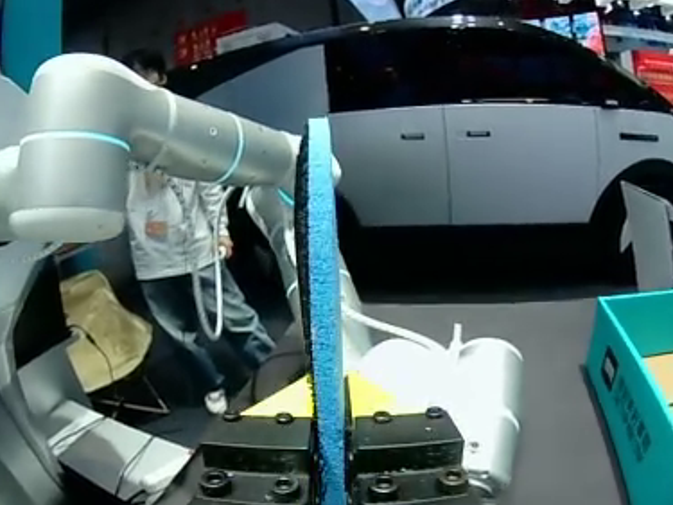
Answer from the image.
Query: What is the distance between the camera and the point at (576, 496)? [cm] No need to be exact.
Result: 33 cm
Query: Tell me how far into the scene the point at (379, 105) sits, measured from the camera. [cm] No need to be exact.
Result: 249 cm
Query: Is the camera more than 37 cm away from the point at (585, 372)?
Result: yes
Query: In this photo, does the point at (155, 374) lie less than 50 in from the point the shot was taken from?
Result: no
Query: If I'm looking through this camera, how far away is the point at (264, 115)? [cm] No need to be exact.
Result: 264 cm
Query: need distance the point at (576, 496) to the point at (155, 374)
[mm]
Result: 1977 mm
